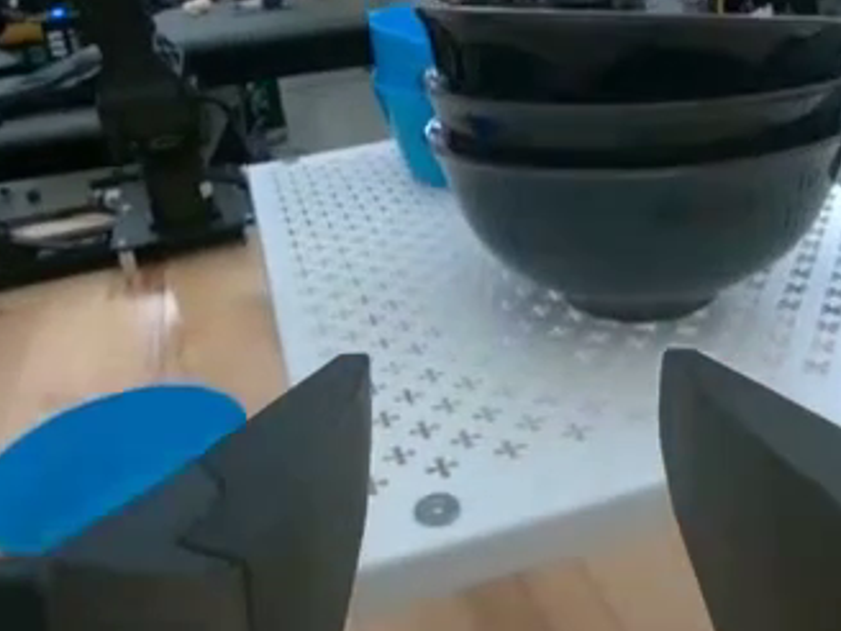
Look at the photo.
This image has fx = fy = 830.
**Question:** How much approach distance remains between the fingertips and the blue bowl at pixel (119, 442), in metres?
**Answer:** Estimated 0.261m.

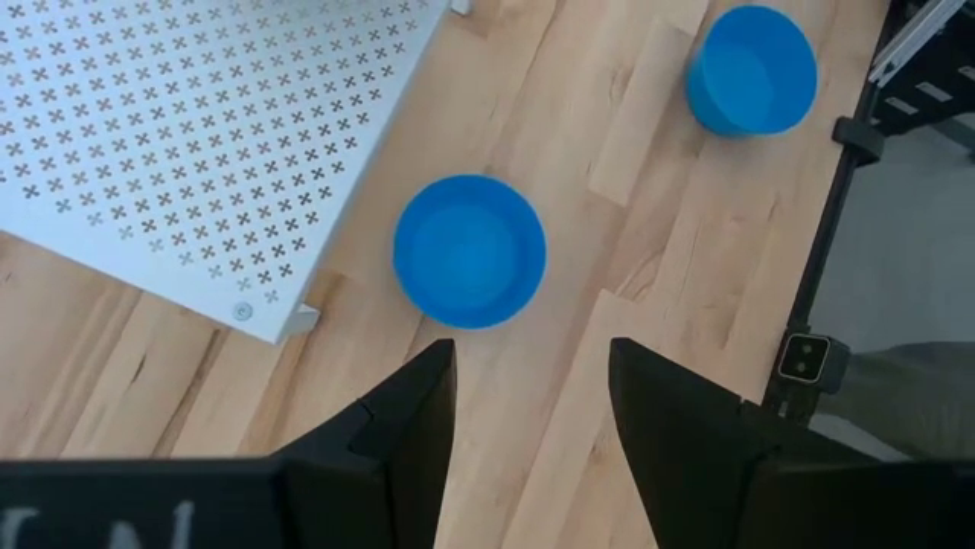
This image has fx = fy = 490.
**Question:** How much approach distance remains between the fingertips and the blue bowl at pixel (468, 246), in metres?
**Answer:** Estimated 0.314m.

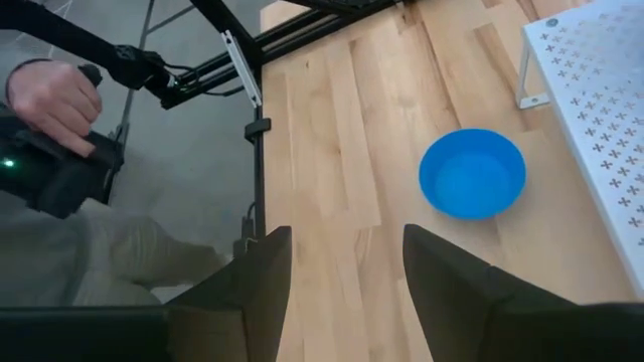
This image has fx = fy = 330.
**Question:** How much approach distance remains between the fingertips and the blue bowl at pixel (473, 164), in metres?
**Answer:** Estimated 0.324m.

